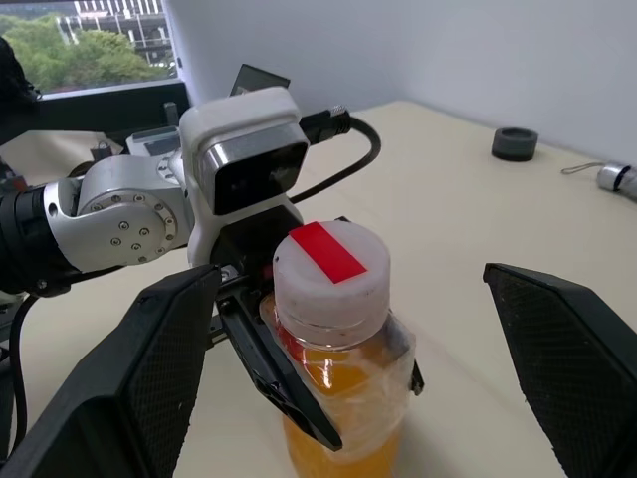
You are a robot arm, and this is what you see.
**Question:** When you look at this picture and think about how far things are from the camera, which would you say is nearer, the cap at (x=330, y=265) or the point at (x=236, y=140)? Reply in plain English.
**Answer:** Out of the cap at (x=330, y=265) and the point at (x=236, y=140), closest to the camera is the cap at (x=330, y=265).

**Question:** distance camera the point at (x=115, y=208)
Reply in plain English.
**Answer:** Relative to the camera, the point at (x=115, y=208) sits at a depth of 9.1 inches.

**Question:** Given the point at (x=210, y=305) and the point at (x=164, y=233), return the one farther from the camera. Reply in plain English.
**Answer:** Of the two, the point at (x=210, y=305) and the point at (x=164, y=233), the farther is the point at (x=164, y=233).

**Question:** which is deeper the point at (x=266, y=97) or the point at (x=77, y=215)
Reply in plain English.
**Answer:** Seen from the camera, of the point at (x=266, y=97) and the point at (x=77, y=215) the further one is the point at (x=77, y=215).

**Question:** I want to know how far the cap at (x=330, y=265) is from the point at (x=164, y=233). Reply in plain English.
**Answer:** From the cap at (x=330, y=265) to the point at (x=164, y=233) it is 6.3 inches.

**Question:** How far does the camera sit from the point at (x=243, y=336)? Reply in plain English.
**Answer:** Looking through the camera, the point at (x=243, y=336) is about 6.4 inches away.

